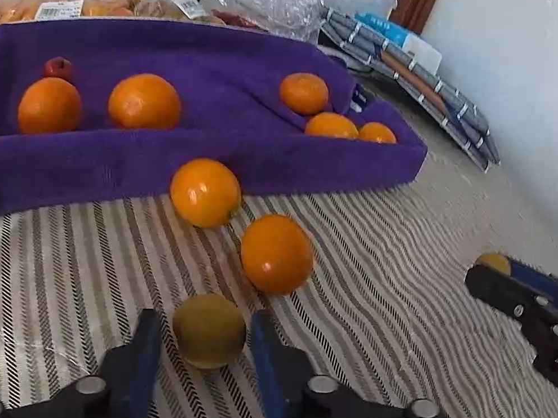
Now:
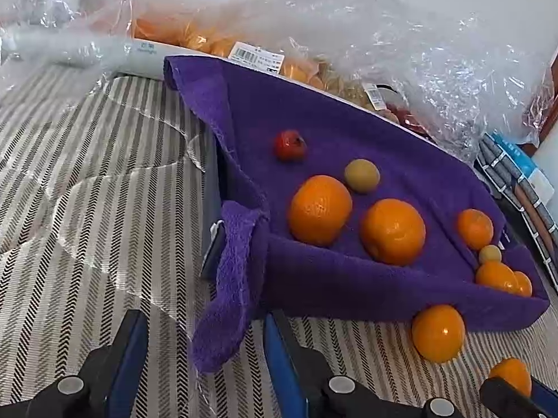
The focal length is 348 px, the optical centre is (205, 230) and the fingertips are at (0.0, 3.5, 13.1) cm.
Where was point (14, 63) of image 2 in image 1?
out of view
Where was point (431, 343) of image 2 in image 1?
[193, 205]
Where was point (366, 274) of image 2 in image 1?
[73, 143]
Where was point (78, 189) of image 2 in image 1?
out of view
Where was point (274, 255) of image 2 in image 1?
out of view
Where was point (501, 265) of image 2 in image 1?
[334, 116]
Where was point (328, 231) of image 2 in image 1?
[50, 121]
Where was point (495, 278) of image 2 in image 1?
[322, 127]
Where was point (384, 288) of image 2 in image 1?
[104, 152]
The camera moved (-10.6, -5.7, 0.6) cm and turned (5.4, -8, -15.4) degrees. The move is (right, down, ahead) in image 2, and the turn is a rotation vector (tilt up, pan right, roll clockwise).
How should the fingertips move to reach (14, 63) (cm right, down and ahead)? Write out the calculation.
Match in image 1: out of view, so can't triangulate
Estimated depth ≈ 18.3 cm
Right of the camera ≈ -12.4 cm
Down from the camera ≈ -11.0 cm
Offset = (right, down, depth) - fingertips = (-12.4, -11.0, 18.3) - (0.0, 3.5, 13.1) = (-12.4, -14.5, 5.2) cm
Would closing now pinch that exact spot? no
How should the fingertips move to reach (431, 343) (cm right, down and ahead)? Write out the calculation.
Match in image 1: (193, 205)
Lens distortion: too large to triangulate
Estimated depth ≈ 15.1 cm
Right of the camera ≈ 12.2 cm
Down from the camera ≈ 6.1 cm
Offset = (right, down, depth) - fingertips = (12.2, 6.1, 15.1) - (0.0, 3.5, 13.1) = (12.2, 2.6, 2.0) cm
Would closing now pinch that exact spot? no
